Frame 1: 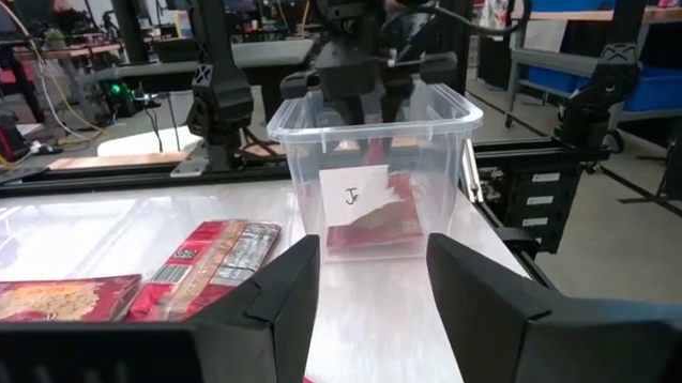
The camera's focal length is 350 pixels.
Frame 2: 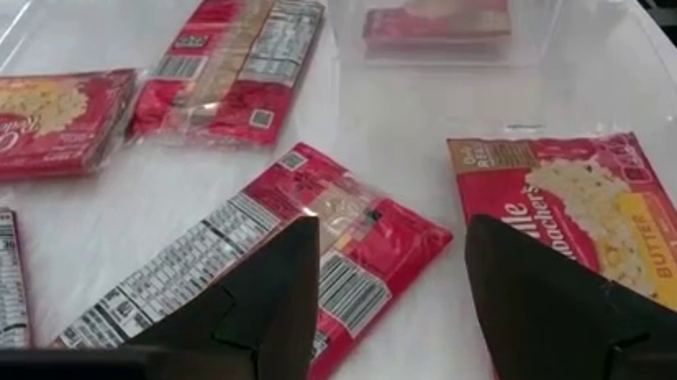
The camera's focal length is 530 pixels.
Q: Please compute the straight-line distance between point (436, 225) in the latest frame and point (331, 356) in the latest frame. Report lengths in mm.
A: 85 mm
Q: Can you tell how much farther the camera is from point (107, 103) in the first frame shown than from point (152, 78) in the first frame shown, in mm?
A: 3671 mm
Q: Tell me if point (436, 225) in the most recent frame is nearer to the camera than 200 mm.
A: No
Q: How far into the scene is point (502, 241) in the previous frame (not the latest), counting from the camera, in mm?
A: 379 mm
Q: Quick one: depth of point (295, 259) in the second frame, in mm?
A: 84 mm
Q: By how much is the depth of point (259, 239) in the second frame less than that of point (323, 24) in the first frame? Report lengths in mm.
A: 61 mm
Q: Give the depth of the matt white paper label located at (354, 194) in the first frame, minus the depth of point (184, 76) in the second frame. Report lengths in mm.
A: -48 mm
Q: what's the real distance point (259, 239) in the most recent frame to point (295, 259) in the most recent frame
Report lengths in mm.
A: 181 mm
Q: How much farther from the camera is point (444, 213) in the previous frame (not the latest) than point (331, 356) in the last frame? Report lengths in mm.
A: 109 mm
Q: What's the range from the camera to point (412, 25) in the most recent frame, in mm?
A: 339 mm
